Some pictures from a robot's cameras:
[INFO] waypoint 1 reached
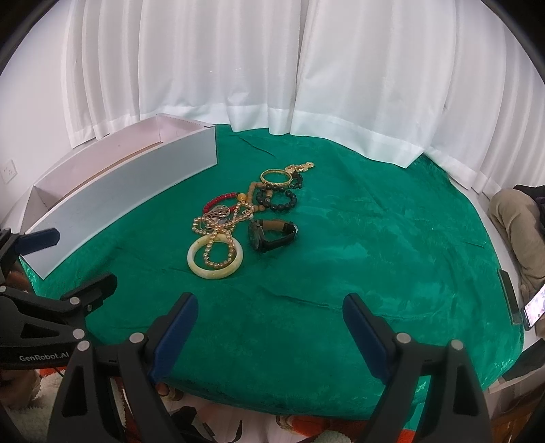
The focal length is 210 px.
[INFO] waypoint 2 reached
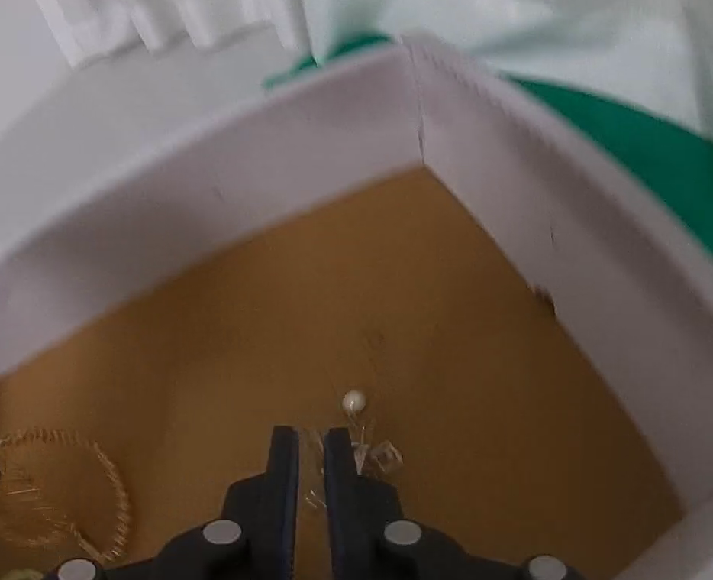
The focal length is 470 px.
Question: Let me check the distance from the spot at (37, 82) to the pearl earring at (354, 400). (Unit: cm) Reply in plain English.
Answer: ~85.9 centimeters

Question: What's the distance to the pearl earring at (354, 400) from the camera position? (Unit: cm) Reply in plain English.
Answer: It's about 24.4 centimeters away.

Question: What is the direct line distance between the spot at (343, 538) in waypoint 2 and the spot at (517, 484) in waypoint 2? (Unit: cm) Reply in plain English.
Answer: About 15.6 centimeters, straight-line.

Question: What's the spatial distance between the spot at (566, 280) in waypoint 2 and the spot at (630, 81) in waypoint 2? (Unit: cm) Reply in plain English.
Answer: Looks like 24.6 centimeters.

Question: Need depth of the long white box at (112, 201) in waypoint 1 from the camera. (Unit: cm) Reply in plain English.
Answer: 30.8 centimeters.

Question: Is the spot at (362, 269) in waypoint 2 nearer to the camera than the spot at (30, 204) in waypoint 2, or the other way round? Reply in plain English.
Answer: The spot at (362, 269) in waypoint 2 is closer.

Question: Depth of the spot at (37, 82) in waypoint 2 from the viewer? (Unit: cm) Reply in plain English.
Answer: 67.0 centimeters, roughly.

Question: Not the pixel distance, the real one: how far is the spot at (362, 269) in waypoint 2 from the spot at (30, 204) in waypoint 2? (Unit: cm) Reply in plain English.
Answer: My estimate is 43.3 centimeters.

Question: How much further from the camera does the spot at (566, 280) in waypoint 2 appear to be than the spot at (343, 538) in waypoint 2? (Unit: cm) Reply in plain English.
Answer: 15.0 centimeters, approximately.

